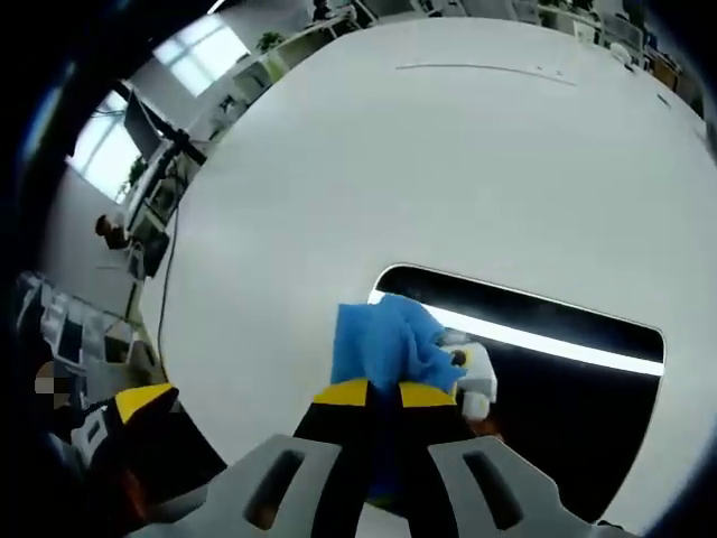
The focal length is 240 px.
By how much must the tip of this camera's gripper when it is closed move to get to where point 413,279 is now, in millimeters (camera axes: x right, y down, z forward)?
(14, -52, 19)

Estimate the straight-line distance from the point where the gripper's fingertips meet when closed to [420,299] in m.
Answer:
0.045

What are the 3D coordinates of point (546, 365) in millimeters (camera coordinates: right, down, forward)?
(98, 52, 100)

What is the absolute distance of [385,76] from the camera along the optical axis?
0.919ft

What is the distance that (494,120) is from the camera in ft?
0.586

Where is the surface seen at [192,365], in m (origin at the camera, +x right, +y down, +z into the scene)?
(-0.215, 0.109, 0.203)

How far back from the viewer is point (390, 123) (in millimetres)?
222

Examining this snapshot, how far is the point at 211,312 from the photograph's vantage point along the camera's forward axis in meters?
0.217

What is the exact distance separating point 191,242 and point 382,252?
1.083ft

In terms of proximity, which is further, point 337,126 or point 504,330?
point 337,126

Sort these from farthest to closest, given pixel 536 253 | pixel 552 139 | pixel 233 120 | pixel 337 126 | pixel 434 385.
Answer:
pixel 233 120, pixel 337 126, pixel 552 139, pixel 536 253, pixel 434 385

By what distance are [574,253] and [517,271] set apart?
0.049 meters

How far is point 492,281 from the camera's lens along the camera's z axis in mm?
134

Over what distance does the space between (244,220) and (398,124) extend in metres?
0.207

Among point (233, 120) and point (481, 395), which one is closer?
point (481, 395)

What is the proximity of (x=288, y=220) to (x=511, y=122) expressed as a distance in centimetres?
24.7

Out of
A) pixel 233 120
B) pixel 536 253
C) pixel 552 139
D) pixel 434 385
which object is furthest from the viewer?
pixel 233 120

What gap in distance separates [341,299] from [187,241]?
0.329 m

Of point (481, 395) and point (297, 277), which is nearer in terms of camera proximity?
point (481, 395)

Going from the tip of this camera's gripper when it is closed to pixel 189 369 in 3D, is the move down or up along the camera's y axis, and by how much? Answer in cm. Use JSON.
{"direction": "down", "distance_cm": 6.0}

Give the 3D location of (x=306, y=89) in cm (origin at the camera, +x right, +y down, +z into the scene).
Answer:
(-14.1, -39.0, 37.1)

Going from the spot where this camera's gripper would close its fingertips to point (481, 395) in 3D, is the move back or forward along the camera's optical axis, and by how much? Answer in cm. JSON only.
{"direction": "back", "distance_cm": 2.4}

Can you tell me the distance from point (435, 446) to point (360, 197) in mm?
184

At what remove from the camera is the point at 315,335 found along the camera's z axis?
163mm

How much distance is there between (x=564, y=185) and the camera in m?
0.134

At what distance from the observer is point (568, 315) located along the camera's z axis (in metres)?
0.104

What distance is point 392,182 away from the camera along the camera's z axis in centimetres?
18.9
